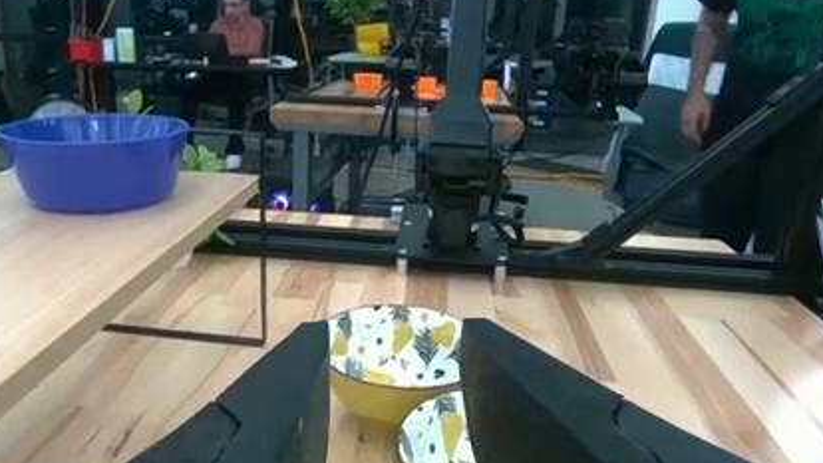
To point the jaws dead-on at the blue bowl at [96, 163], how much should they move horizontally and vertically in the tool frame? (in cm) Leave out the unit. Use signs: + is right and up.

[-15.6, -3.2]

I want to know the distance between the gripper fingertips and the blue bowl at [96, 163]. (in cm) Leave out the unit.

31.7

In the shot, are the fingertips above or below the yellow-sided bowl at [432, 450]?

above

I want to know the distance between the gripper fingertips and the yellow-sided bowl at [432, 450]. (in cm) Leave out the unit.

28.4

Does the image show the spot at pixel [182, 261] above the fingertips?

yes

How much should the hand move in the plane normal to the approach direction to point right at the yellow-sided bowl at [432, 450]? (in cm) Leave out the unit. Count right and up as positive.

[4.1, -18.5]

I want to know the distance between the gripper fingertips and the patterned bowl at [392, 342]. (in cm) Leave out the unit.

39.2

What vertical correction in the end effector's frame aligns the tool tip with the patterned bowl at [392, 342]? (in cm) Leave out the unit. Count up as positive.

-18.8

